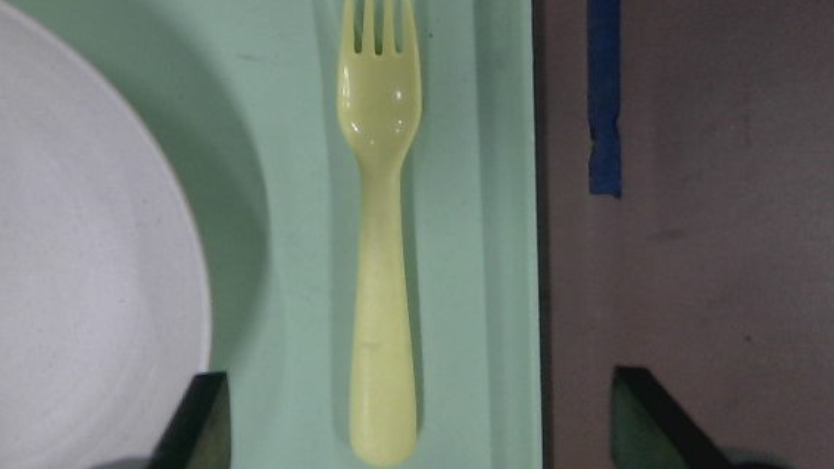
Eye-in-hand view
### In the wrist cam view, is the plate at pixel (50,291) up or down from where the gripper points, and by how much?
The TCP, moving up or down in the tool frame to center on the plate at pixel (50,291), needs to go 0.006m up.

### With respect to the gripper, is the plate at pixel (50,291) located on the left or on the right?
To reach the plate at pixel (50,291), the hand has to go left.

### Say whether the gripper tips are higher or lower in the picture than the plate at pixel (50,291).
The gripper tips are lower in the picture.

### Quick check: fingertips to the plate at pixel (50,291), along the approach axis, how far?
Along where the gripper points, the separation between its tips and the plate at pixel (50,291) is 0.056m.

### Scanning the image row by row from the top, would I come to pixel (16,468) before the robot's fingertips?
No.

